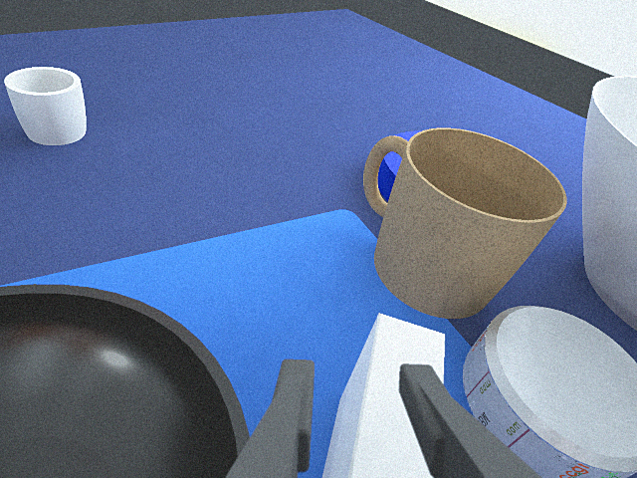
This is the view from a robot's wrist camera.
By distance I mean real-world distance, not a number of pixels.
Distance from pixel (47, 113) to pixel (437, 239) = 0.275 metres
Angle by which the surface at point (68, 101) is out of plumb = 1°
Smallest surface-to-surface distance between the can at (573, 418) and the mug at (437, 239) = 0.015 metres
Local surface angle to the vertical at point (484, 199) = 3°
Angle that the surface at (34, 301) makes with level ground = 84°
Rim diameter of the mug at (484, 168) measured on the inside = 0.086 metres
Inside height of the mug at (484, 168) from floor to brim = 0.075 metres
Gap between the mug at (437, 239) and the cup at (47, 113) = 0.212 metres
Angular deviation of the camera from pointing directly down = 48°
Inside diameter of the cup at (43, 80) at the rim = 0.038 metres
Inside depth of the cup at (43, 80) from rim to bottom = 0.039 metres
